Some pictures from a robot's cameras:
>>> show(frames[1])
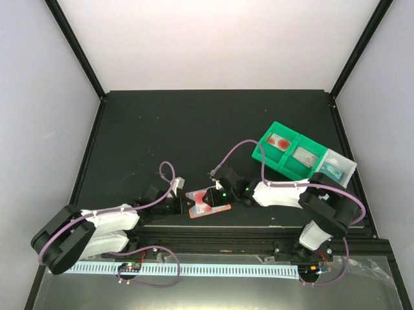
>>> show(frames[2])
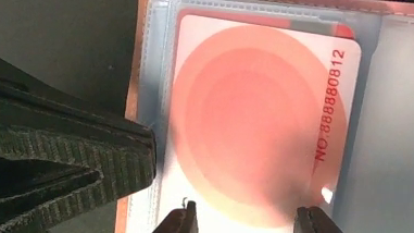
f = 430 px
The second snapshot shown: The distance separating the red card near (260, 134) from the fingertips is 2.6 cm.
